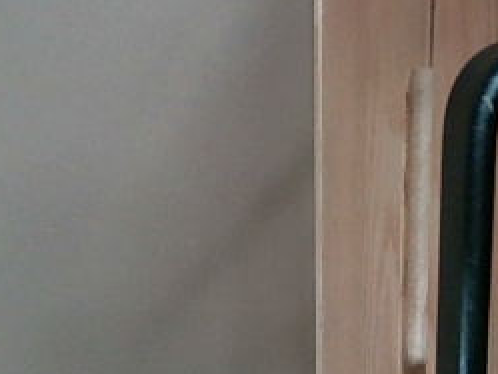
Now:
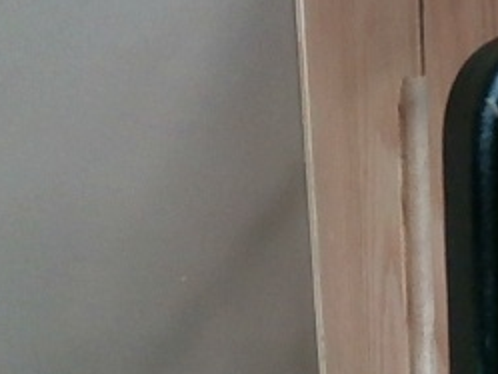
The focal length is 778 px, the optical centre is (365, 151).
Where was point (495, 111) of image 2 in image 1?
[489, 107]
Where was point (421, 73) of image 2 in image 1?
[428, 65]
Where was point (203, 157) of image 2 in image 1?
[217, 130]
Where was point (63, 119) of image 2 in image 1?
[88, 86]
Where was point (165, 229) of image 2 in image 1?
[178, 196]
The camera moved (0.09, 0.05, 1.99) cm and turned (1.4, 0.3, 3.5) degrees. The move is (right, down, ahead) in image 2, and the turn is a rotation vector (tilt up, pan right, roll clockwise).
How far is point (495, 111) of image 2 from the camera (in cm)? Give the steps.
In image 1: (489, 107)
Lens distortion: small
Without the rotation = (489, 107) rotated by (-1.4, -0.3, -3.5) degrees = (482, 119)
Disparity in x = 482 − 495 = -13 px
Pixels from centre = 482 − 365 = 117 px
Depth = (focal length × move right − pixels from centre × move ahead) / disparity = (778 × 0.09 − 117 × 1.99) / (-13) = (70.02 − 232.83) / (-13) = -162.81 / (-13) = 12.5 cm
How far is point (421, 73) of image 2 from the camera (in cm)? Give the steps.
In image 1: (428, 65)
Lens distortion: small
Without the rotation = (428, 65) rotated by (-1.4, -0.3, -3.5) degrees = (419, 81)
Disparity in y = 81 − 73 = 8 px, too small to triangulate
Depth ≈ 22.7 cm
